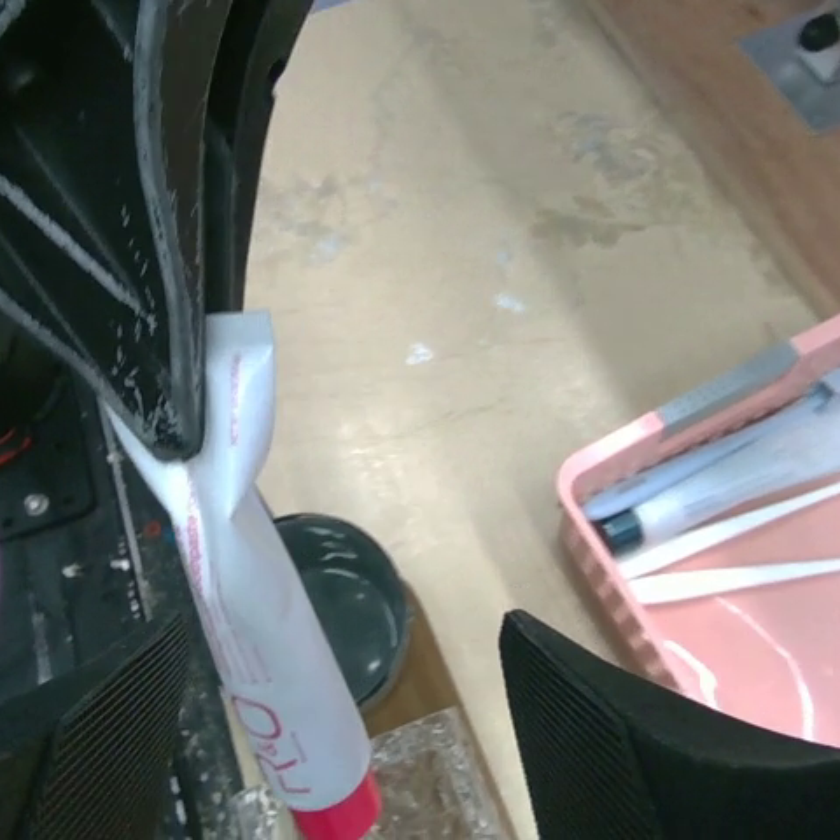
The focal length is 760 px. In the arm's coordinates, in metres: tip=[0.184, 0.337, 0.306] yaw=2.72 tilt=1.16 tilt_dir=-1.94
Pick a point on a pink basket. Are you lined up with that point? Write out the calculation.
Pink basket: pixel (835, 657)
Spot straight below the gripper: (408, 713)
Gap right in the picture: about 0.226 m
Gap up in the picture: about 0.025 m
Picture right, in the arm's axes = (cos(yaw), sin(yaw)) = (cos(2.72), sin(2.72)) = (-0.912, 0.409)
Picture up, in the arm's axes = (-sin(yaw), cos(yaw)) = (-0.409, -0.912)
Move = gap right * picture right + gap up * picture up = 0.226 * (-0.912, 0.409) + 0.025 * (-0.409, -0.912) = (-0.216, 0.070) m
New position = tip + move = (0.184, 0.337) + (-0.216, 0.070) = (-0.032, 0.407) m
Length of the move = sqrt((-0.216)^2 + 0.070^2) = 0.227 m
Lined up (within 0.02 m)? 0.227 >= 0.02, so no
